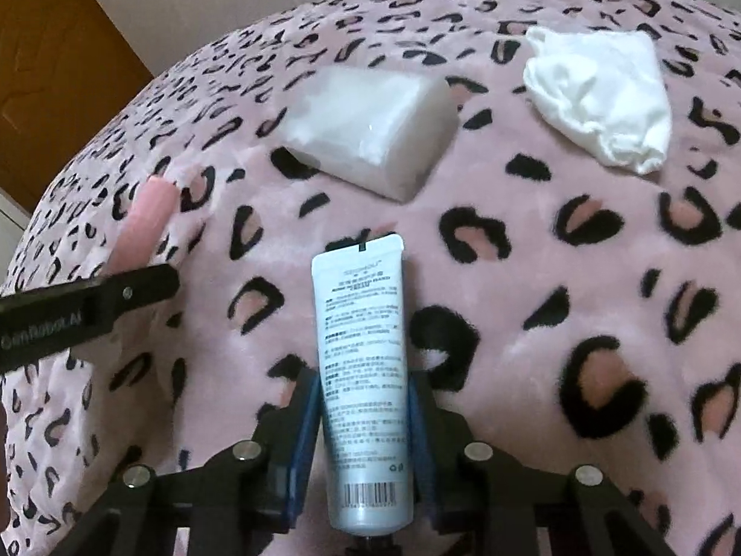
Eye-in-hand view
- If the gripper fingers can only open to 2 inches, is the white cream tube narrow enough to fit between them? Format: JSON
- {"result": true}
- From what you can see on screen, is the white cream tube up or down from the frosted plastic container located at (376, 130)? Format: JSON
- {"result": "down"}
